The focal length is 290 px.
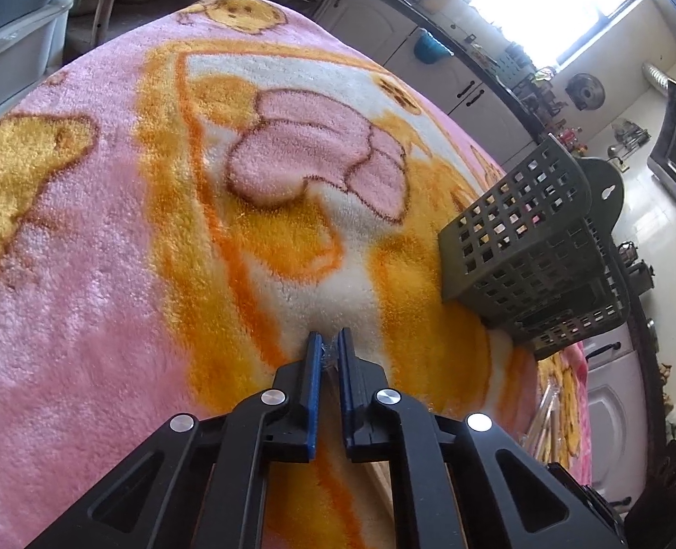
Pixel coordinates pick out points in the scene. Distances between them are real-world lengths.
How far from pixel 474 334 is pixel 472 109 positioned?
142.8 cm

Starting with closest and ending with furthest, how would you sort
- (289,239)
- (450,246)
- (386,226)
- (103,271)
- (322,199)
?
(103,271), (289,239), (322,199), (386,226), (450,246)

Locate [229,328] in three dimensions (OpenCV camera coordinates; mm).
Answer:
(-40, 20, 102)

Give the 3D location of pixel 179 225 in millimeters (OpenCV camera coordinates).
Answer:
(-65, -20, 107)

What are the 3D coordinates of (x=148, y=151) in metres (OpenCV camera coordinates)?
(-0.092, -0.060, 0.111)

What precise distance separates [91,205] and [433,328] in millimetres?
188

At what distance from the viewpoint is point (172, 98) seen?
13.3 centimetres

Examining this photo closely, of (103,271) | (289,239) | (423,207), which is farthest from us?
(423,207)

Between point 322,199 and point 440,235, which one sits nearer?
point 322,199

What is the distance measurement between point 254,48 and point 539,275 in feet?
1.03

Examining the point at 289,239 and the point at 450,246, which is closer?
the point at 289,239

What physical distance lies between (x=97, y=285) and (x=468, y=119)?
1575 mm

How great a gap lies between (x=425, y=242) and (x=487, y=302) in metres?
0.06

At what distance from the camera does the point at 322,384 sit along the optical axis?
114 millimetres

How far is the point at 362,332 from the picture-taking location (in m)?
0.14

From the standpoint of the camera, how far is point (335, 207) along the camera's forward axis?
0.536ft

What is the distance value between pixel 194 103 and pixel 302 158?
7.8 cm

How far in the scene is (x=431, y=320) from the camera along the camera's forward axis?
168 mm

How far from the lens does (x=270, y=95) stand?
18.6cm

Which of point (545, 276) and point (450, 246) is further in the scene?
point (450, 246)

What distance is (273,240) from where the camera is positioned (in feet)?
0.43

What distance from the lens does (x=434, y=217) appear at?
0.752 ft

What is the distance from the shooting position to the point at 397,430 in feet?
0.21
